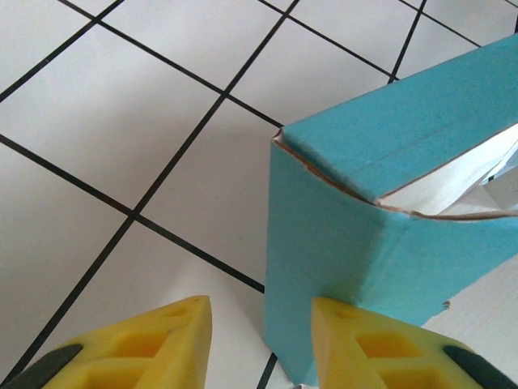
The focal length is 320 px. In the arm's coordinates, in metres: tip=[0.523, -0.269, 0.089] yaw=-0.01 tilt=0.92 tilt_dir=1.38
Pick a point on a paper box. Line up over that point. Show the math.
Paper box: pixel (340, 244)
Where the gripper would land: (228, 326)
Gap right in the picture ≈ 0.010 m
Gap up in the picture ≈ 0.011 m
Picture right, in the arm's axes = (cos(yaw), sin(yaw)) = (cos(-0.01), sin(-0.01)) = (1.000, -0.010)
Picture up, in the arm's axes = (-sin(yaw), cos(yaw)) = (0.010, 1.000)
Move = gap right · picture right + gap up · picture up = 0.010 · (1.000, -0.010) + 0.011 · (0.010, 1.000) = (0.010, 0.011) m
Target = tip + move = (0.523, -0.269) + (0.010, 0.011) = (0.533, -0.258) m
Distance to move = √(0.010² + 0.011²) = 0.015 m
Lined up already (within 0.02 m)? 0.015 < 0.02, so yes
